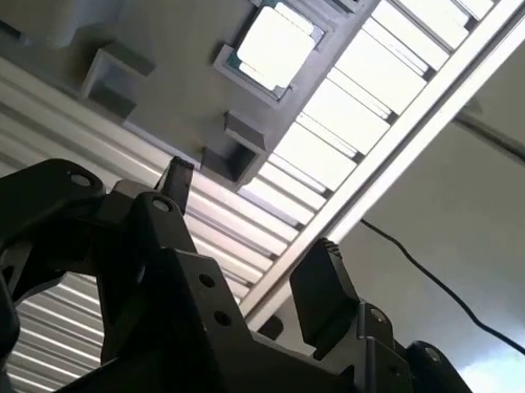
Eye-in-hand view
(1) What does the cpu measure across?
Solution: About 4.2 centimetres.
(2) Find the depth of the cpu.
Solution: About 27.6 centimetres.
